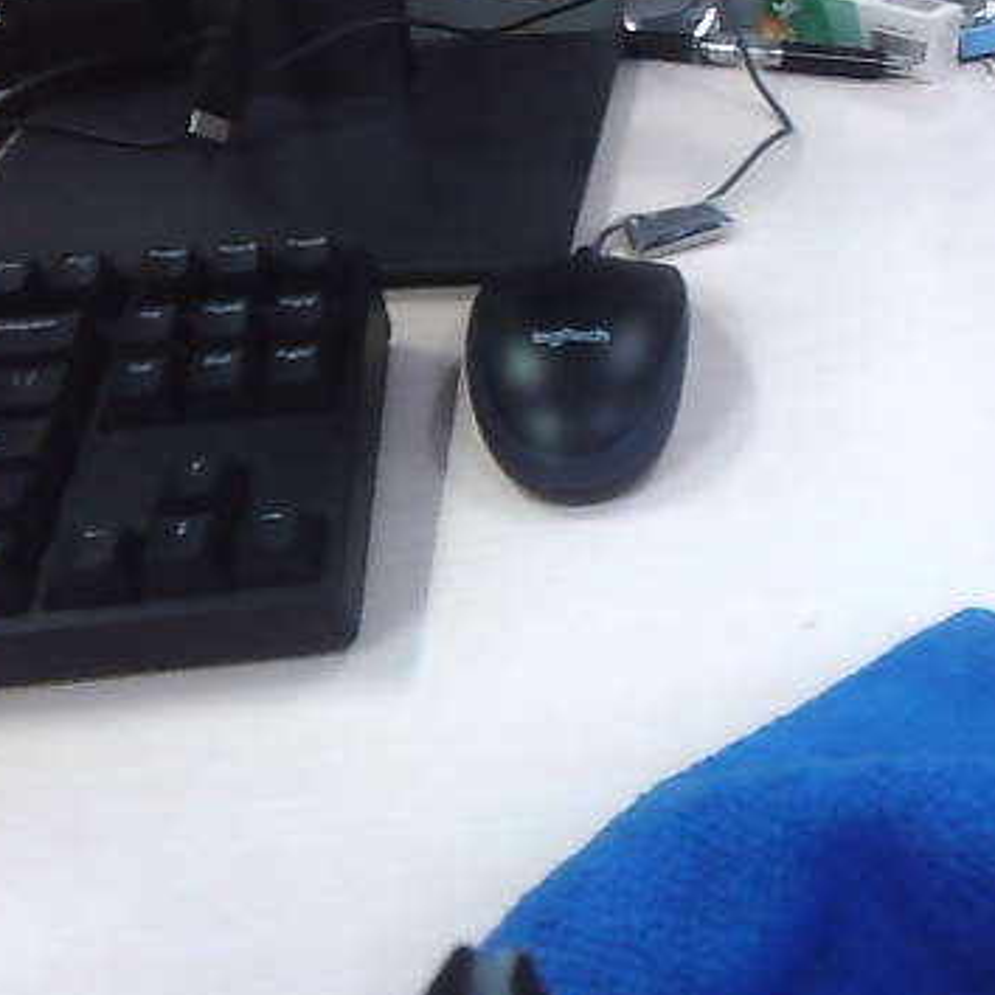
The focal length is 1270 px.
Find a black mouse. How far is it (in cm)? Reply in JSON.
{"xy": [574, 341], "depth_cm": 33.0}
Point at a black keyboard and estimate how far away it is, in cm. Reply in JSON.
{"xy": [1, 473], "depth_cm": 29.9}
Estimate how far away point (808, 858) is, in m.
0.177
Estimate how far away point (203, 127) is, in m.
0.499
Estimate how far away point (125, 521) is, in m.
0.293
